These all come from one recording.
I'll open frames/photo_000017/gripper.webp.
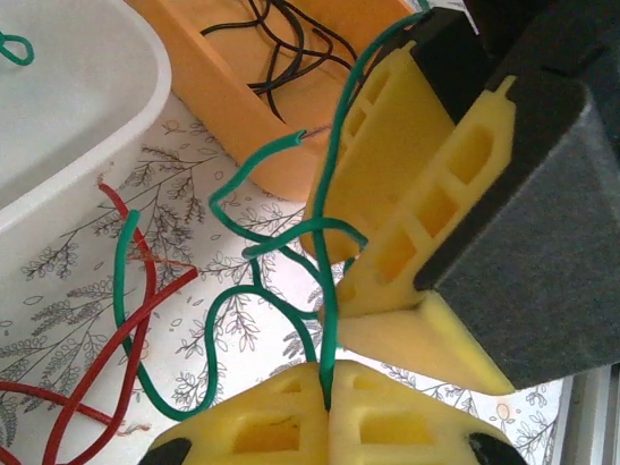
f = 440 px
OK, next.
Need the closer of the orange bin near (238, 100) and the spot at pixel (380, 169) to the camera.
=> the spot at pixel (380, 169)
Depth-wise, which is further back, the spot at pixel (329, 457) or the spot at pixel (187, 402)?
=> the spot at pixel (187, 402)
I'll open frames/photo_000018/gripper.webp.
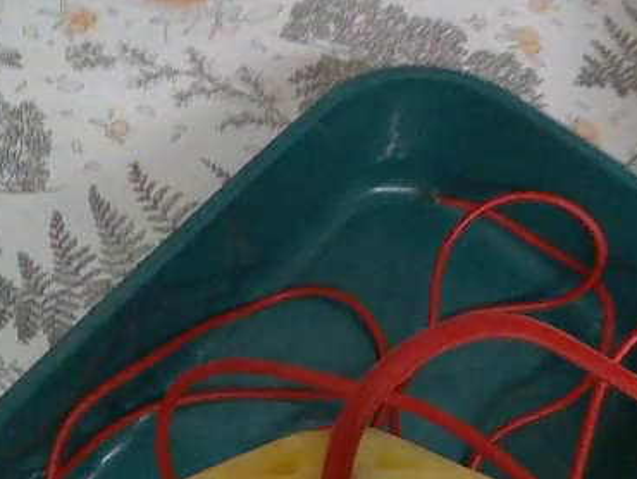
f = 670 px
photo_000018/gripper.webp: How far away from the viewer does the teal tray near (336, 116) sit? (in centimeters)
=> 22.8 cm
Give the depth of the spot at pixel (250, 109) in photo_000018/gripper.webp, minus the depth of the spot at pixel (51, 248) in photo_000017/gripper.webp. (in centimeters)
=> 9.7 cm
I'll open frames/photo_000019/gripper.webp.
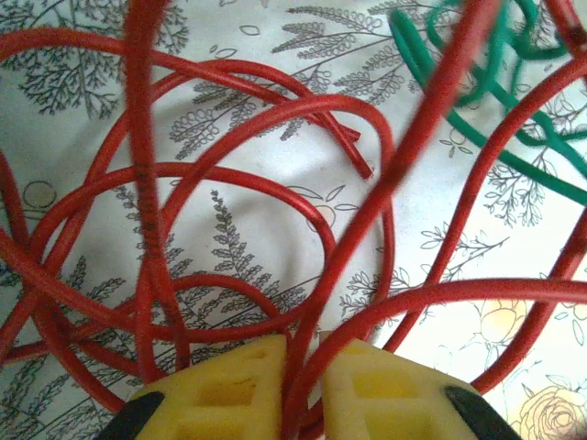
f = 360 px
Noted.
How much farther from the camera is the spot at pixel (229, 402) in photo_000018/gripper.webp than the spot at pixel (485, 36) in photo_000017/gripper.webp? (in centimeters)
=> 12.7 cm
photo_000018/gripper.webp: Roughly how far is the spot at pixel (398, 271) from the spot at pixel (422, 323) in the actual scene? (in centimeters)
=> 2.3 cm
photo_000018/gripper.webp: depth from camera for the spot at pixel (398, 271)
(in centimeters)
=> 26.6 cm
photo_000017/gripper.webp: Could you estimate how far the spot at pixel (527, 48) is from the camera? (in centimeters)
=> 7.6 cm
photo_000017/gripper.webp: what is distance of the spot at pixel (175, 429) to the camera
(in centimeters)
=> 6.8 cm
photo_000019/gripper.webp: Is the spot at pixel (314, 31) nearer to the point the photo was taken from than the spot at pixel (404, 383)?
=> no
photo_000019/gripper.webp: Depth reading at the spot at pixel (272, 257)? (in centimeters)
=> 9.9 cm
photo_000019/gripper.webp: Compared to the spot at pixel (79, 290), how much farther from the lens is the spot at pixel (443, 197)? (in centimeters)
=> 2.0 cm
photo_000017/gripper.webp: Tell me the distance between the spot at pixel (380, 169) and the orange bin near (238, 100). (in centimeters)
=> 10.8 cm
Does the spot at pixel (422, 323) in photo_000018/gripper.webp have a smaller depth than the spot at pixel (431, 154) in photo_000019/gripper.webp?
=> no
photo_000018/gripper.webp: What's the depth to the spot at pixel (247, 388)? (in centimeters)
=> 24.1 cm
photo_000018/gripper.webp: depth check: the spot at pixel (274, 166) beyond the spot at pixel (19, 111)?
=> no
